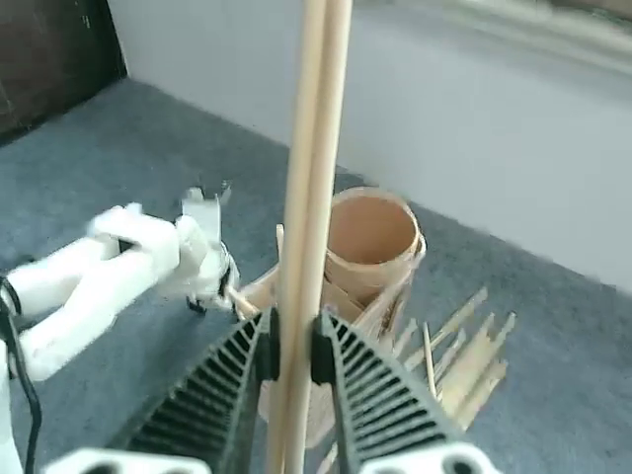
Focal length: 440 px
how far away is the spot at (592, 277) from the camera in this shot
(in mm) 551 mm
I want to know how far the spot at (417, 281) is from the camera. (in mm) 535 mm
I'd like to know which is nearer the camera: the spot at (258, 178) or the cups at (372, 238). the cups at (372, 238)
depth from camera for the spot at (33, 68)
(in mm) 696 mm
